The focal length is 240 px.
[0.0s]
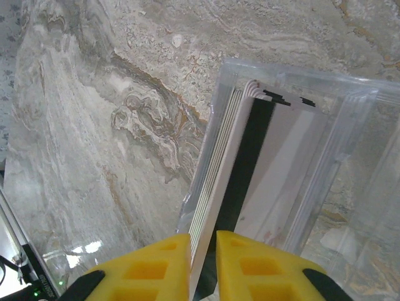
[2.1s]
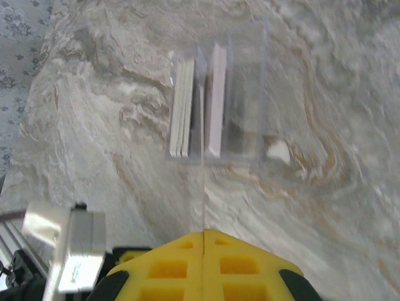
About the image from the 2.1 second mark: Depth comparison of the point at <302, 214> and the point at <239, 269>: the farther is the point at <302, 214>.
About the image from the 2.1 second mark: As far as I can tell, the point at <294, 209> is 0.205 m from the camera.
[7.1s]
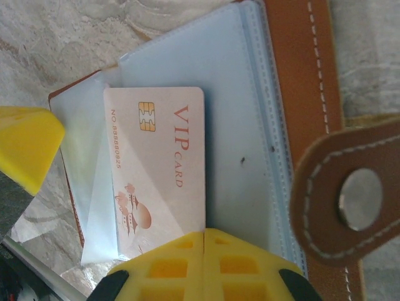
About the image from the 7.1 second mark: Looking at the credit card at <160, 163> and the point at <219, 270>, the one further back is the credit card at <160, 163>.
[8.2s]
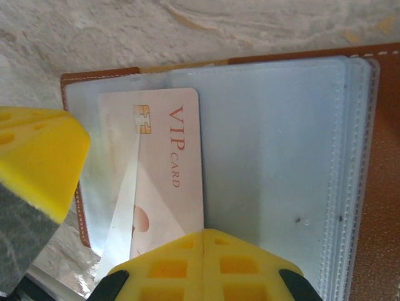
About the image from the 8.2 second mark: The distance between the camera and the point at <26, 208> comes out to 0.084 m.
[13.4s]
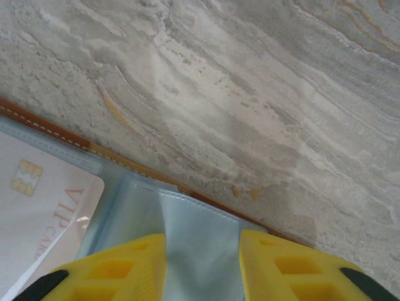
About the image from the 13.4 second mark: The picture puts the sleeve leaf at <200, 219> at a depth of 0.091 m.
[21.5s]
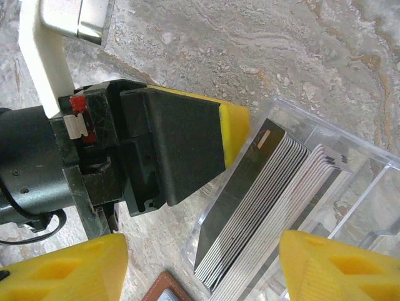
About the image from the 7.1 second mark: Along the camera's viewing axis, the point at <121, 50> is 0.117 m out.
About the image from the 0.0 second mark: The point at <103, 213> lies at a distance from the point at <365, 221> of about 0.246 m.
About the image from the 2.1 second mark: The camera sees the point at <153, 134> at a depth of 0.301 m.
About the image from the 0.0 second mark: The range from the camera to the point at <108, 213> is 0.265 m.
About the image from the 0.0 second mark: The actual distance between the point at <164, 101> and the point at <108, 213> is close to 0.143 m.
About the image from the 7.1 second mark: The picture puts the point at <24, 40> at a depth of 0.170 m.
